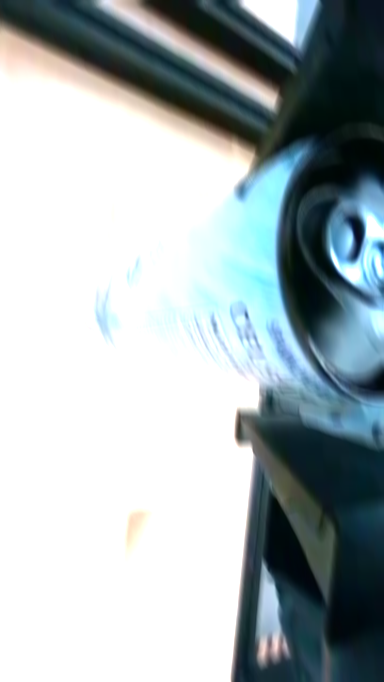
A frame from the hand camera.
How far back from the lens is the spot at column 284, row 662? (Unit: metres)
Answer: 0.264
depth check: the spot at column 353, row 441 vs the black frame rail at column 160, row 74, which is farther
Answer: black frame rail at column 160, row 74
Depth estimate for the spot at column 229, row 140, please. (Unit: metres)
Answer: 0.257
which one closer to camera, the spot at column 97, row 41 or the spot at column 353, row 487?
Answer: spot at column 353, row 487
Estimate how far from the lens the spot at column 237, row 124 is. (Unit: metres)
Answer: 0.249
